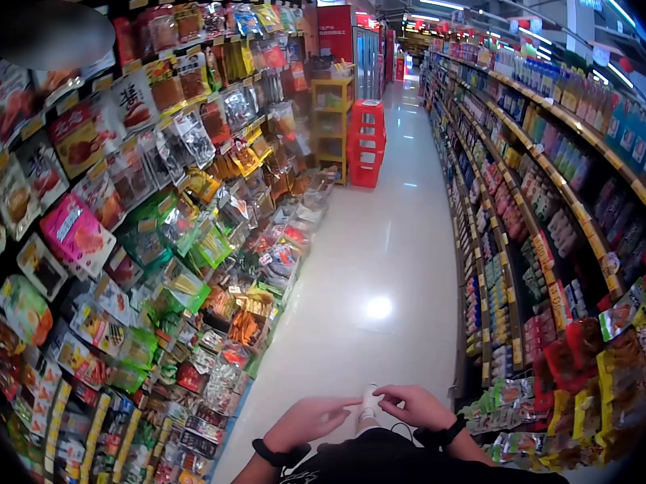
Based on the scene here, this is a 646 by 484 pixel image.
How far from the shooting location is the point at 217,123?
112.4 cm

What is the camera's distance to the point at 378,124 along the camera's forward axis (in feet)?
7.970

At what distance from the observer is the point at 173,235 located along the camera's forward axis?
3.266ft

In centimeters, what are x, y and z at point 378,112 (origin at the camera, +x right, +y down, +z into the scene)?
(59.7, -138.4, 235.3)

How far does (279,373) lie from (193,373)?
0.851 m

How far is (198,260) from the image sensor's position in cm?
131.7

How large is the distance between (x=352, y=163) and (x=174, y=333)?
246.5cm

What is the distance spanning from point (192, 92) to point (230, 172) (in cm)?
60.2

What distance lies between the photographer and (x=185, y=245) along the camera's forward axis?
1.034 meters

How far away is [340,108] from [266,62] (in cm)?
108.1

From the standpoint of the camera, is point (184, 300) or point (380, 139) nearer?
point (184, 300)

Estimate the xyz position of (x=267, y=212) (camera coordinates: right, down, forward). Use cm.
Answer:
(-46.6, -25.3, 205.6)

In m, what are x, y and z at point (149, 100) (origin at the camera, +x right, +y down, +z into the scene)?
(-0.697, -0.558, 0.686)

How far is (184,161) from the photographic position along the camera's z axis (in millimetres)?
1038

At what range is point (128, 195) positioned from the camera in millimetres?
812

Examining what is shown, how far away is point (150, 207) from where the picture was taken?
97.5cm

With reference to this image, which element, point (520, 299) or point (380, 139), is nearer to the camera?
point (520, 299)

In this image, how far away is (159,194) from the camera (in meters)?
0.991

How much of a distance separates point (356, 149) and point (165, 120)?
226.7cm

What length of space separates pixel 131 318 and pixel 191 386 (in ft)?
2.224
